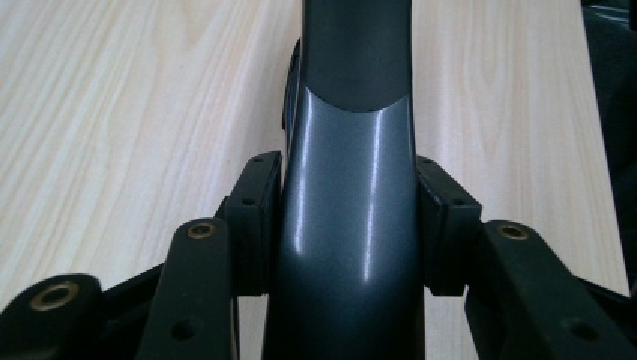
> I need the actual distance from the spot at (416, 96) to the spot at (609, 122), not the on-screen one.
~6.5 inches
> Range to the spot at (199, 33)?
~7.7 inches
> What's the range from the camera to the spot at (609, 122)?
~9.4 inches
> Depth of the spot at (199, 177) from the viewer?
~6.5 inches
> Say the depth of the spot at (38, 45).
~7.4 inches
